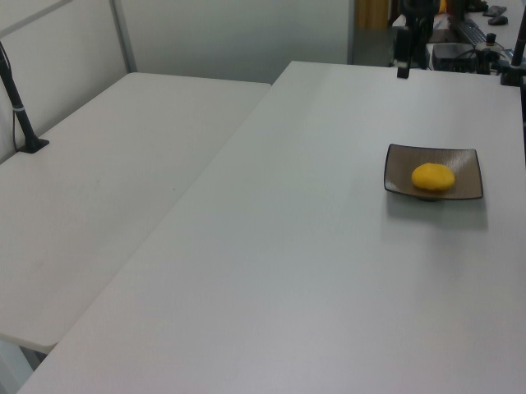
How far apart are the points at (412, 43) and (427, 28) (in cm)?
4.1
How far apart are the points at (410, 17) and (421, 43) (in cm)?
11.1
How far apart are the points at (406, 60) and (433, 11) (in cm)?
9.6
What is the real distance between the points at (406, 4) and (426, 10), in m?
0.037
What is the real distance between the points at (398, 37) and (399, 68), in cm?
6.6
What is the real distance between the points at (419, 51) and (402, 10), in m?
0.127
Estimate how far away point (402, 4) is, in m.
0.921
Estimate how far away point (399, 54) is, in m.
0.934
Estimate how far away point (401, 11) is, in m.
0.929
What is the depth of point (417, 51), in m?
1.028
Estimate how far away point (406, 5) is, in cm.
91.3
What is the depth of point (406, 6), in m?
0.914
